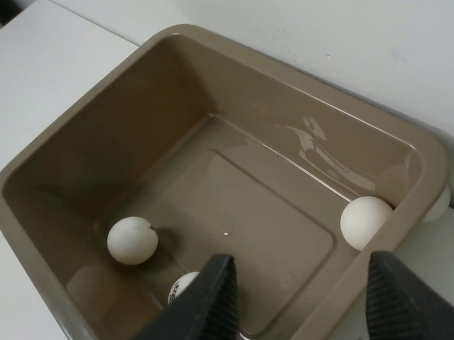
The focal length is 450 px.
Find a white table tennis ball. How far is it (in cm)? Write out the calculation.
Position in the image: (132, 237)
Opposite edges: (111, 254), (152, 227)
Apparent size = sqrt((152 - 111)^2 + (254 - 227)^2) = 49 px
Physical size ≈ 3.8 cm
Distance = focal length * physical size / apparent size = 450 * 3.8 / 49 = 34.9 cm
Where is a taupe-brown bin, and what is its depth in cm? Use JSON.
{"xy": [211, 144], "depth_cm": 43.9}
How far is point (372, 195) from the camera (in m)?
0.336
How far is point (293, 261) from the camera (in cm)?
34.4
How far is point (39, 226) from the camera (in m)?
0.345
